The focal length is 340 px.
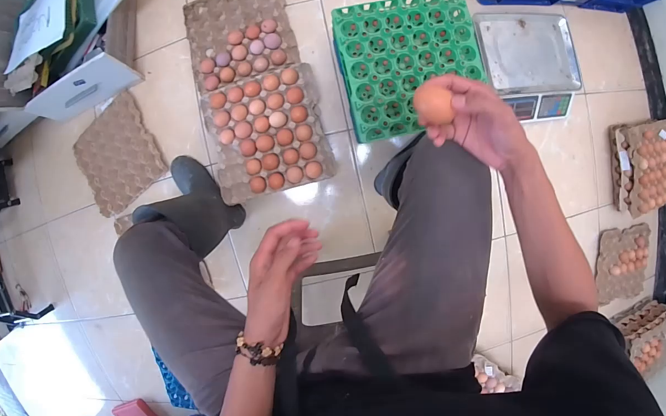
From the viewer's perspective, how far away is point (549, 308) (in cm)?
34.0

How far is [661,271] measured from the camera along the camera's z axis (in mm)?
907

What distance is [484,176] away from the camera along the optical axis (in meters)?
0.420

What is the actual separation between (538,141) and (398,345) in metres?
0.823

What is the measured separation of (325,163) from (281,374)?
0.561 meters

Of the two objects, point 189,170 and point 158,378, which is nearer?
point 189,170

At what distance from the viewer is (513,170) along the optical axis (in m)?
0.350

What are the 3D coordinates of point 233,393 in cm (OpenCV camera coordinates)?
(-11.7, 20.8, 33.3)

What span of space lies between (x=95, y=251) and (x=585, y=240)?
5.715 ft

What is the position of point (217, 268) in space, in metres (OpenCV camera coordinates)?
(-0.348, 0.179, 0.969)

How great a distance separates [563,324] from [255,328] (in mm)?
336

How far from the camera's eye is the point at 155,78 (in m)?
0.886

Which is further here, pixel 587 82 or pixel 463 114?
pixel 587 82

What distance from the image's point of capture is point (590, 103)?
2.844 feet

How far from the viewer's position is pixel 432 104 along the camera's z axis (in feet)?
1.053

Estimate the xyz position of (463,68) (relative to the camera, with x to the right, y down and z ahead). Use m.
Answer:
(0.260, -0.287, 0.617)

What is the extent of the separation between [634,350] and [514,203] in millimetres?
1092

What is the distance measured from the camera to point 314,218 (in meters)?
0.939

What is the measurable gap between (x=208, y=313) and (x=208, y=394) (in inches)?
4.62

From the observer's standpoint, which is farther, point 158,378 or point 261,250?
point 158,378

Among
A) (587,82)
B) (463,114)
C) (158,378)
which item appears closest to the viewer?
(463,114)

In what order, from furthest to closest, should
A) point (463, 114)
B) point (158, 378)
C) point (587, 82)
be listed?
1. point (158, 378)
2. point (587, 82)
3. point (463, 114)

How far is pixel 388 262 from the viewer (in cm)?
44.5
